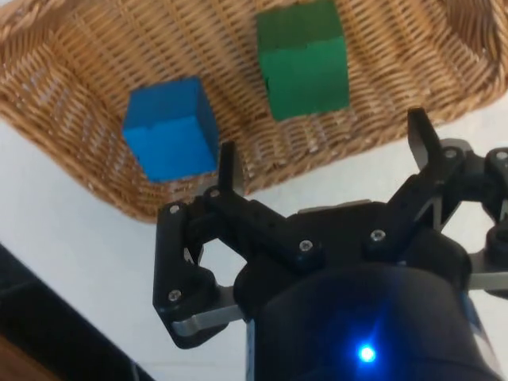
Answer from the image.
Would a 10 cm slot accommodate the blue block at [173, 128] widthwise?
yep
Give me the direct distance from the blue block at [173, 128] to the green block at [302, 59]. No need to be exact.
9 cm
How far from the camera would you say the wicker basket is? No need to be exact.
34 cm
